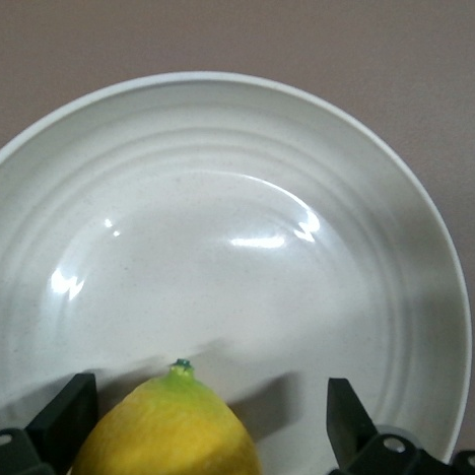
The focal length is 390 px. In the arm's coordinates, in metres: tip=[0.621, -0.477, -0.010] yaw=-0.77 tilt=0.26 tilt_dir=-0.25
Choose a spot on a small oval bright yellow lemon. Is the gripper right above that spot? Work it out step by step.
Small oval bright yellow lemon: at (167, 430)
Going straight down, the gripper lands at: (211, 396)
Gap right in the picture ≈ -0.021 m
Gap up in the picture ≈ 0.007 m (measured parallel to the ground, though from here the point appears below the landing spot)
Picture right, in the arm's axes = (cos(yaw), sin(yaw)) = (cos(-0.77), sin(-0.77)) = (0.718, -0.696)
Picture up, in the arm's axes = (-sin(yaw), cos(yaw)) = (0.696, 0.718)
Move = gap right * picture right + gap up * picture up = -0.021 * (0.718, -0.696) + 0.007 * (0.696, 0.718) = (-0.010, 0.020) m
New position = tip + move = (0.621, -0.477) + (-0.010, 0.020) = (0.611, -0.457) m
Length of the move = sqrt((-0.010)^2 + 0.020^2) = 0.022 m
Lined up (within 0.02 m)? 0.022 >= 0.02, so no
